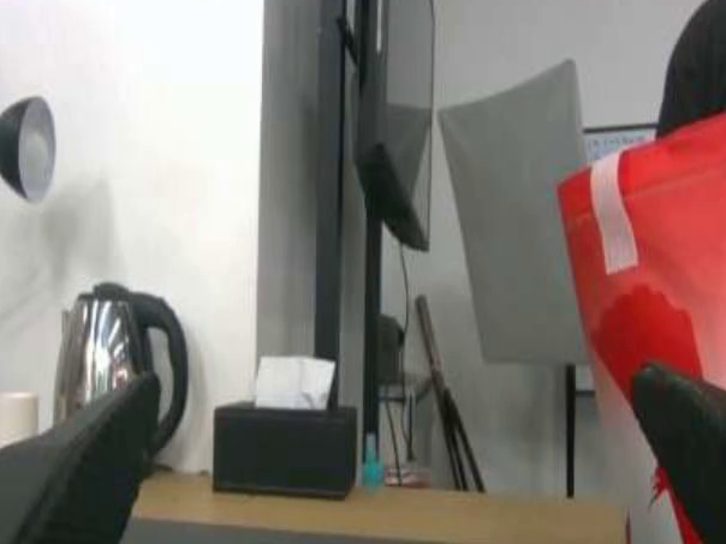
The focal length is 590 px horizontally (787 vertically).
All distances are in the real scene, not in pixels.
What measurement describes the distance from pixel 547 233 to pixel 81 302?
130.8 centimetres

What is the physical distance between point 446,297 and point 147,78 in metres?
2.405

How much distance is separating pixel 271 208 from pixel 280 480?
0.372 meters

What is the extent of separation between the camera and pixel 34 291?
3.479ft

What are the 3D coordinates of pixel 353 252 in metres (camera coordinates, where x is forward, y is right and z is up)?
(1.461, -0.022, 0.034)

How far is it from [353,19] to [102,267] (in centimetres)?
59.4

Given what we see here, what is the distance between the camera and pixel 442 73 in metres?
3.391

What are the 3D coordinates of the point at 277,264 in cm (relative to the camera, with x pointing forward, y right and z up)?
(106.4, -15.5, 0.8)

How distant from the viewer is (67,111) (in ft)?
3.513

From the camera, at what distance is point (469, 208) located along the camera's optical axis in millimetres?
1935

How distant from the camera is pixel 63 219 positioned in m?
1.058

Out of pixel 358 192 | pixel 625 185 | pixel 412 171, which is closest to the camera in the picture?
pixel 625 185

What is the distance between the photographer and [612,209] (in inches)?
16.11

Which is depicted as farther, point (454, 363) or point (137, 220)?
point (454, 363)

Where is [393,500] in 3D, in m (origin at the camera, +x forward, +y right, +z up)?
(0.858, 0.046, -0.255)

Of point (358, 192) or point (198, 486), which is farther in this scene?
point (358, 192)

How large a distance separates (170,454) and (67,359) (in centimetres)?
21.1

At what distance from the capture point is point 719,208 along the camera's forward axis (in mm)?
363

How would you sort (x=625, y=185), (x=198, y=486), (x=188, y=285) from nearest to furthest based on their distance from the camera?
(x=625, y=185) → (x=198, y=486) → (x=188, y=285)

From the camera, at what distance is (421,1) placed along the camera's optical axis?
1.407m

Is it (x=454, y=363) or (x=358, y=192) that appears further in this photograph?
(x=454, y=363)

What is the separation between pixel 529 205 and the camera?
177.2 cm

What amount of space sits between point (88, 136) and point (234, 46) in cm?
29.9
